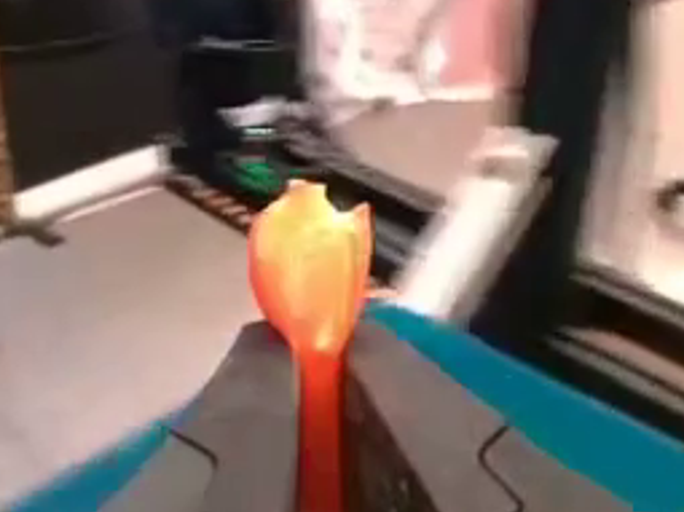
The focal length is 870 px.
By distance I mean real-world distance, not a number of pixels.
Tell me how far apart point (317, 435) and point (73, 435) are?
56.87 inches

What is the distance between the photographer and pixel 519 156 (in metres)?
0.36

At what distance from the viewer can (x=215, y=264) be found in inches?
77.35

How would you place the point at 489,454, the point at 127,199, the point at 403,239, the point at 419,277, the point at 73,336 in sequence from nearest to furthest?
the point at 489,454 → the point at 419,277 → the point at 403,239 → the point at 73,336 → the point at 127,199

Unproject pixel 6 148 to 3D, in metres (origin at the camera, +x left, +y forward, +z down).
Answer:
(0.803, 1.985, -0.256)

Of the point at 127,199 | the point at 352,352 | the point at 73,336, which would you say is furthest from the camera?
the point at 127,199

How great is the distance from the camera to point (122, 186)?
224.3cm

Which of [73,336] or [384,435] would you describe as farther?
[73,336]

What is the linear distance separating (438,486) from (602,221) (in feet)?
1.09

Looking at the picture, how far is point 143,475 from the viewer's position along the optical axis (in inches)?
2.62

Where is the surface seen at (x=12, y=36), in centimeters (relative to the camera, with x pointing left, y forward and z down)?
(76.5, 191.6, -51.2)

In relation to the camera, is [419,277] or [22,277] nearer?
[419,277]

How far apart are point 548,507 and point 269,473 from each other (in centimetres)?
2.0

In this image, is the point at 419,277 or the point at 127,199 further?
the point at 127,199

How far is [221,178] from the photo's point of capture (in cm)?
54.2

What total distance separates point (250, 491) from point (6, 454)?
1469 millimetres

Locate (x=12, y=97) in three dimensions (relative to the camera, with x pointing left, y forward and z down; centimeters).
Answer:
(78.5, 197.1, -37.7)

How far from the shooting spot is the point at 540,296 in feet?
1.28

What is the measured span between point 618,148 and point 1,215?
184.5cm

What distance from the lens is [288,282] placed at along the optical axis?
0.10 metres

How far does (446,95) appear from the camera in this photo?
2981 millimetres

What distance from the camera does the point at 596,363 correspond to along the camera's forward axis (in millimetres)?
394

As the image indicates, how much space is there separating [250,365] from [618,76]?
0.28 m
